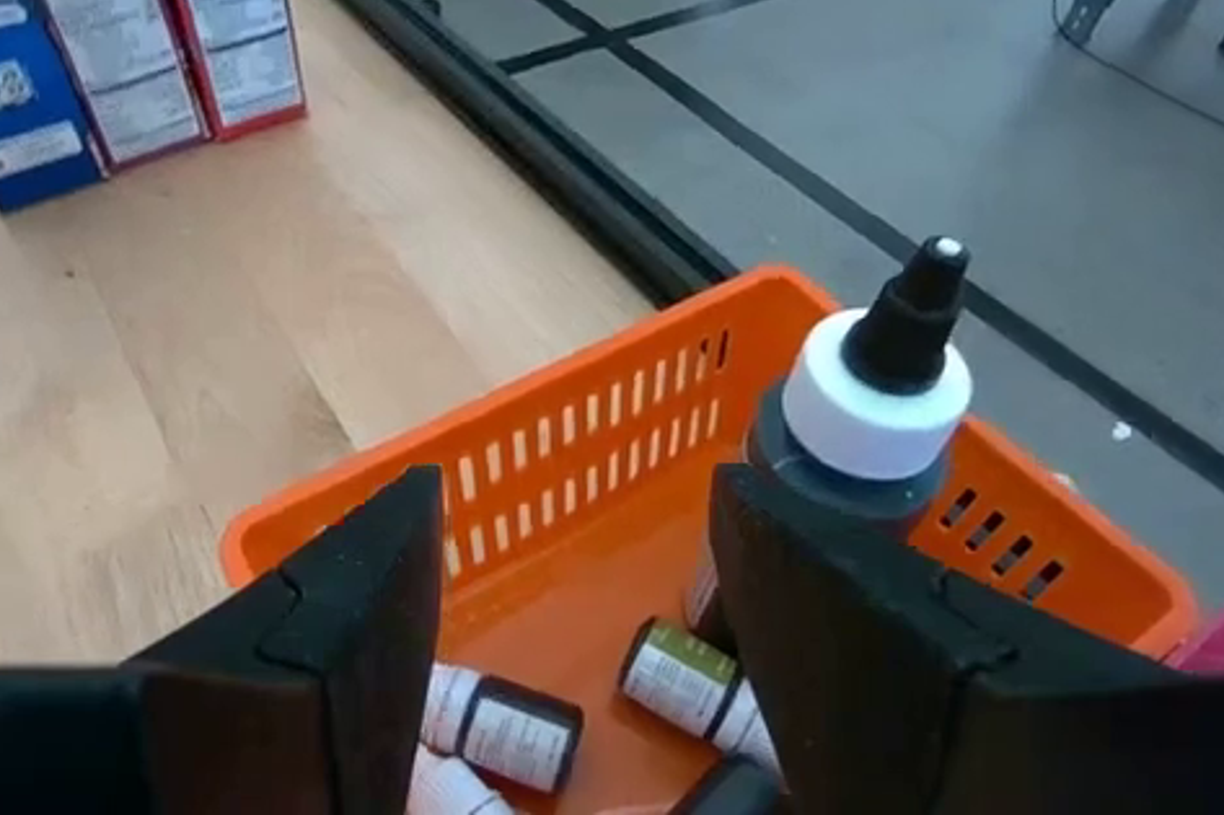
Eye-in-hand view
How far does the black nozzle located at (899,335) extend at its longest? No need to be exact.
Approximately 25 mm

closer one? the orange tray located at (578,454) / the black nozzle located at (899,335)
The black nozzle

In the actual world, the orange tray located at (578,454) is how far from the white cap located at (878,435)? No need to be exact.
Approximately 87 mm

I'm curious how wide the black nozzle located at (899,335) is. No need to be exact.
Approximately 12 mm

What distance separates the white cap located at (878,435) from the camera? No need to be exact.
Approximately 132 mm

